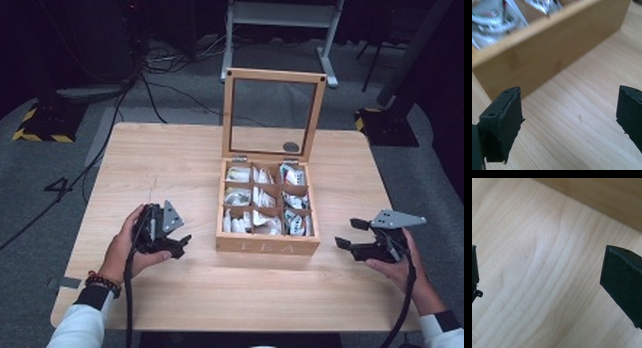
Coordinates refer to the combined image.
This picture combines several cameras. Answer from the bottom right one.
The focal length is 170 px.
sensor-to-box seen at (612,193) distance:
15 centimeters
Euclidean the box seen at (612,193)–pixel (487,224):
14 centimeters
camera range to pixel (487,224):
19 centimeters
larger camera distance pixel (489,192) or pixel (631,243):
Pixel (489,192)
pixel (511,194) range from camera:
20 centimeters
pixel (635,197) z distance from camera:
14 centimeters
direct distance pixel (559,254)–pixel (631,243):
6 centimeters
